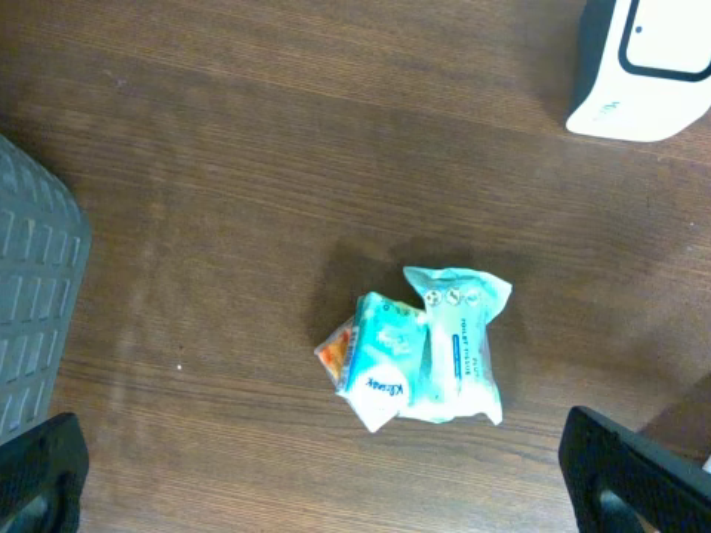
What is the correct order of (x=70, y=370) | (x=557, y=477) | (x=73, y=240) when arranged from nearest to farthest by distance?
(x=73, y=240)
(x=70, y=370)
(x=557, y=477)

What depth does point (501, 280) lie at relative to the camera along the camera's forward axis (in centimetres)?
36.6

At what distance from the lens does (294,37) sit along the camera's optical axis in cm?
40.7

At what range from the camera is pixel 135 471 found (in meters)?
0.37

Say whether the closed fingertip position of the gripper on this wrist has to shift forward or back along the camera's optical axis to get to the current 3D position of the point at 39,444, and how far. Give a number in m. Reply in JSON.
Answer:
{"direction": "back", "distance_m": 0.017}

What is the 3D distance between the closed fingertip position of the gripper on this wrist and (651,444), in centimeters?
5.7

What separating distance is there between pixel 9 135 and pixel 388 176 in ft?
1.04

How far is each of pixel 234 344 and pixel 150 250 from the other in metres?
0.10

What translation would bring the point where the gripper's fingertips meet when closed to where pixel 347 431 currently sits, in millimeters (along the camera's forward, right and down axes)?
(288, 0, 97)

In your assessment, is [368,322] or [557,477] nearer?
[368,322]

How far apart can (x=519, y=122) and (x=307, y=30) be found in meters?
0.20

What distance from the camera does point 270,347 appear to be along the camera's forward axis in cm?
38.3

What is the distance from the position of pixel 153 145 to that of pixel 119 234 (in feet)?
0.26

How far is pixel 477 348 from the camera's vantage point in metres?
0.35

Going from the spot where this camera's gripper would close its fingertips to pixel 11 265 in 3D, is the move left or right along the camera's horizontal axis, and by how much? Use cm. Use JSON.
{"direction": "left", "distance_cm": 18.7}

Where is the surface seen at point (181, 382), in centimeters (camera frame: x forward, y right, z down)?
(37.5, -13.9, 9.3)

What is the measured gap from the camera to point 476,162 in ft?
1.34

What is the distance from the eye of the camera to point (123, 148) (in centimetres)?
38.6

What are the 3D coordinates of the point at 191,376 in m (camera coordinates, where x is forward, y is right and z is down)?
(0.376, -0.131, 0.088)

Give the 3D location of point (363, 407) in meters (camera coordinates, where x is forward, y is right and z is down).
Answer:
(0.344, 0.005, 0.101)

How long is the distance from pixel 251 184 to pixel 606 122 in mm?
292

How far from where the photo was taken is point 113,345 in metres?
0.37

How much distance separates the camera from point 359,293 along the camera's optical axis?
392mm

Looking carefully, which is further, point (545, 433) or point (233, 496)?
point (545, 433)

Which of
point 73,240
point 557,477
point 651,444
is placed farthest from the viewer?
point 557,477

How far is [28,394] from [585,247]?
17.32 inches

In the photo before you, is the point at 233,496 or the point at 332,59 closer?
the point at 233,496
